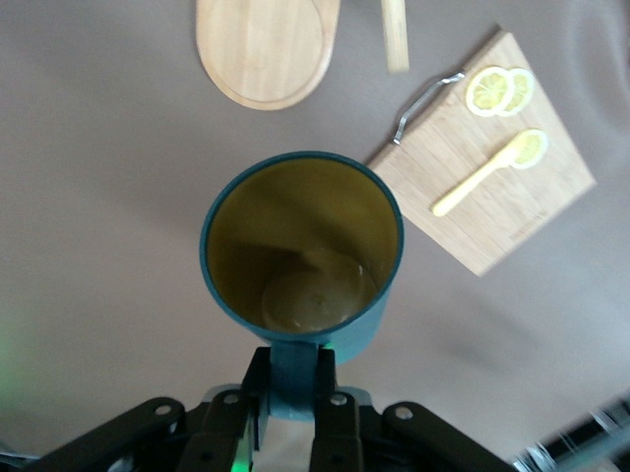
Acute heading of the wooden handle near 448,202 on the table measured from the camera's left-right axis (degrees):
45°
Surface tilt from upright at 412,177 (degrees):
89°
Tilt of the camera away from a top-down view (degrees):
38°
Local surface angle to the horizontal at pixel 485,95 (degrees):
3°
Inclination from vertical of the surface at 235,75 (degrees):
88°
